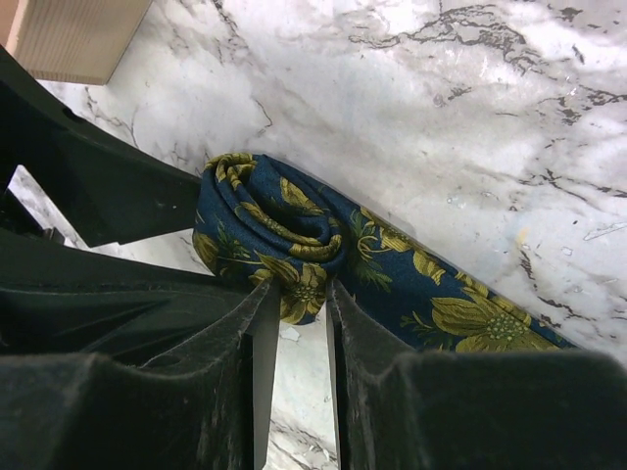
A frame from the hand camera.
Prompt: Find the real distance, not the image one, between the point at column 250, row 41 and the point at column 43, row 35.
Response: 10.6 centimetres.

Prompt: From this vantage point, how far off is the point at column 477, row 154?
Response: 13.3 centimetres.

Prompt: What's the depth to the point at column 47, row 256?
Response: 10.9 centimetres.

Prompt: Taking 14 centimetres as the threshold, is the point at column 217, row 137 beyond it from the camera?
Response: Yes.

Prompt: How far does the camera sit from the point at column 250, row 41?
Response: 17.4 centimetres.

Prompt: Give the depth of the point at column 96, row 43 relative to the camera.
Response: 20.8 centimetres.

